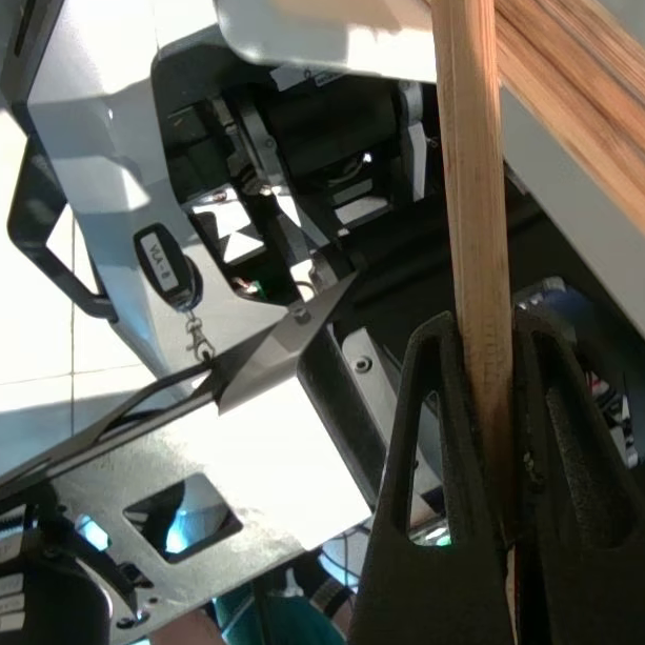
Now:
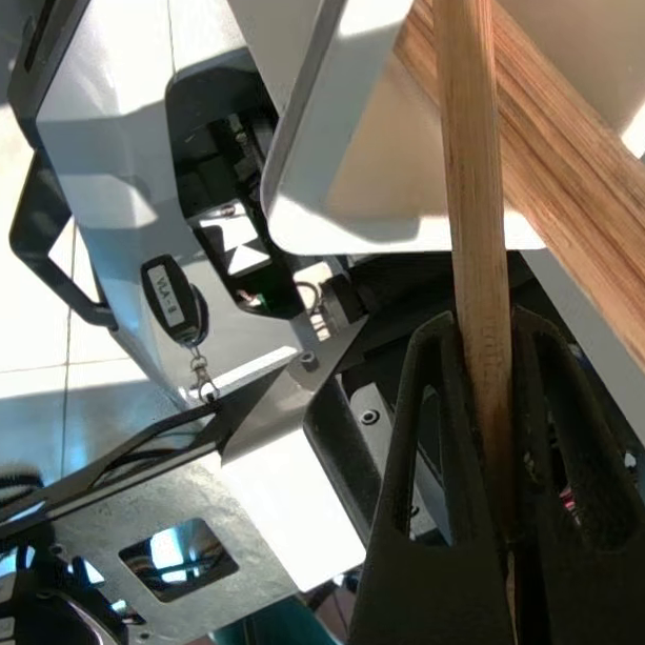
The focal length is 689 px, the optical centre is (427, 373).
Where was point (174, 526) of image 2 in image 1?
[177, 482]
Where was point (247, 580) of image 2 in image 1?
[252, 539]
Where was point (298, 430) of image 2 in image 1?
[292, 378]
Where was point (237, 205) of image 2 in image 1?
[228, 190]
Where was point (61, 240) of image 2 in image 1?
[58, 230]
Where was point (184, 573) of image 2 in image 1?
[190, 533]
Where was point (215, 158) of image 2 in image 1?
[204, 141]
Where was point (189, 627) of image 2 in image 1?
[197, 590]
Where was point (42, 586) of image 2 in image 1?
[49, 544]
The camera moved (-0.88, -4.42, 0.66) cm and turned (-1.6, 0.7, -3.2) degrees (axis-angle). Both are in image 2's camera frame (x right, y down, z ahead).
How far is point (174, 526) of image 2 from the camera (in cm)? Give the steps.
Match in image 1: (177, 482)
Lens distortion: small
Corrected for the turn = (177, 482) rotated by (1.6, -0.7, 3.2) degrees = (163, 448)
Shift in y = 448 - 526 = -78 px
Pixels from centre = 448 - 373 = 75 px
Depth = (focal length · move down - pixels from centre · move ahead) / shift = (689 · (-4.42) - 75 · 0.66) / (-78) = (-3045.38 - 49.5) / (-78) = -3094.88 / (-78) = 39.7 cm
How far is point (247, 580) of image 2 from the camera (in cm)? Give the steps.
Match in image 1: (252, 539)
Lens distortion: small
Corrected for the turn = (252, 539) rotated by (1.6, -0.7, 3.2) degrees = (236, 509)
Shift in y = 509 - 580 = -71 px
Pixels from centre = 509 - 373 = 136 px
Depth = (focal length · move down - pixels from centre · move ahead) / shift = (689 · (-4.42) - 136 · 0.66) / (-71) = (-3045.38 - 89.76) / (-71) = -3135.14 / (-71) = 44.2 cm
